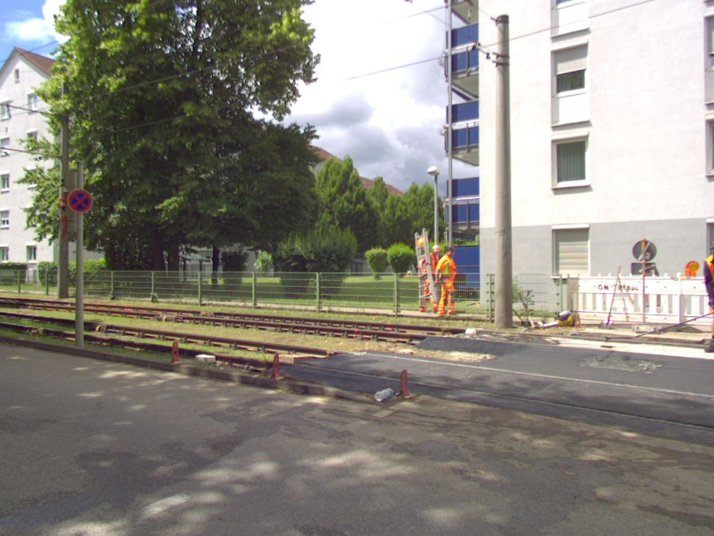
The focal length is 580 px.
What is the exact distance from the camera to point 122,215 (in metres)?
22.4

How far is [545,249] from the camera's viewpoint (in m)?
19.1

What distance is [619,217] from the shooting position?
705 inches

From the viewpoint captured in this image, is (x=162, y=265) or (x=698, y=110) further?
(x=162, y=265)

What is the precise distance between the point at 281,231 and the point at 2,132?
1196 inches

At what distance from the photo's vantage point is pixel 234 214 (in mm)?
24458

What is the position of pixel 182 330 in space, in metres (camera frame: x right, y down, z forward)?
(-4.13, 1.44, 13.37)

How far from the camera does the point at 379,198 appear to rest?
70.7 meters

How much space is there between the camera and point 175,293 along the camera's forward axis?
24319 mm

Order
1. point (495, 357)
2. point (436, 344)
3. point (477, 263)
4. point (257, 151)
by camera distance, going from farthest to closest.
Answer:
point (257, 151)
point (477, 263)
point (436, 344)
point (495, 357)

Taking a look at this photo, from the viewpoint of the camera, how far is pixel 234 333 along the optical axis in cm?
1284

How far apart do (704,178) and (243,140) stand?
609 inches

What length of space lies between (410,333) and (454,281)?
341cm

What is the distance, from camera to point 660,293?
40.3ft

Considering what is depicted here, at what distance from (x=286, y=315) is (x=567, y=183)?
9.63 metres

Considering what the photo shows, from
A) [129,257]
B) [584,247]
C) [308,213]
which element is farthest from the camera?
[129,257]

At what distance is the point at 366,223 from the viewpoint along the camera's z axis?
61.1 meters

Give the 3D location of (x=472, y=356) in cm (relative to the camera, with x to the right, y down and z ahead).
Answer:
(184, 138, 966)

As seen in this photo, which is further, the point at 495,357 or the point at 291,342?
the point at 291,342

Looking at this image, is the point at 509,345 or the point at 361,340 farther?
the point at 361,340

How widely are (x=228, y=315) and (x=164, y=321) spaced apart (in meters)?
1.84

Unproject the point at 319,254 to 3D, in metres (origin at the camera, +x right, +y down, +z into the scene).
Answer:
(-1.37, -0.48, 20.66)

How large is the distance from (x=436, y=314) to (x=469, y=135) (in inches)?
364
